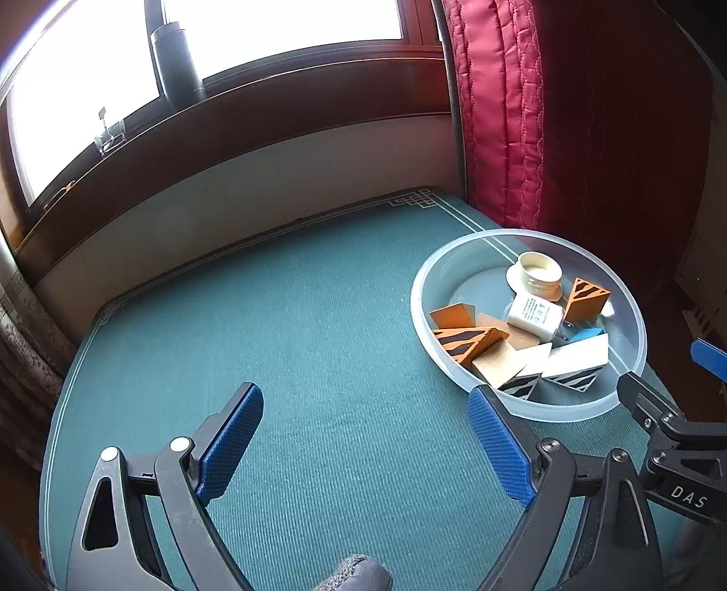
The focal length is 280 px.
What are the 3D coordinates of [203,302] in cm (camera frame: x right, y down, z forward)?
(-22.5, -0.8, 34.8)

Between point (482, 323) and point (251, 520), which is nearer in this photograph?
point (251, 520)

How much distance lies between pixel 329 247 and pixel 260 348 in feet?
0.596

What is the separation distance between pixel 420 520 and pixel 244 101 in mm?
528

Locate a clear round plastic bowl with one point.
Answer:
(631, 327)

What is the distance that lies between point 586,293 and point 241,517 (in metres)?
0.340

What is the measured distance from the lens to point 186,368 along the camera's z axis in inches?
10.21

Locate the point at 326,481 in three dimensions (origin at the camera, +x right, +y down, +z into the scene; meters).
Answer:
(-0.026, 0.118, 0.163)

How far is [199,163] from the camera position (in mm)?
354

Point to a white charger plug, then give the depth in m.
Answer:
[534, 315], 0.196 m

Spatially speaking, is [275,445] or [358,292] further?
[358,292]

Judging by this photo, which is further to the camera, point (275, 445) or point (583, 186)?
point (583, 186)

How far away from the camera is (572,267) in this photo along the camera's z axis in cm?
25.1

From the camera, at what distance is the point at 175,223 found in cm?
40.5

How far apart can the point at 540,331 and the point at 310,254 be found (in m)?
0.301

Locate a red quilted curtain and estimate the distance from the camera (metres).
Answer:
[522, 113], 0.224 metres

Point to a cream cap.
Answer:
(537, 270)

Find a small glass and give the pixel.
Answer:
(109, 134)

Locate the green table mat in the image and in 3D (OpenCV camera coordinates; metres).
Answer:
(318, 341), at (-0.043, 0.032, 0.260)

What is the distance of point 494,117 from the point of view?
0.271 m

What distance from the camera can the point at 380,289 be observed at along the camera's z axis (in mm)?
301

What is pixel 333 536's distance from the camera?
0.436 feet

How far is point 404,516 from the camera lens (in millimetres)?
138
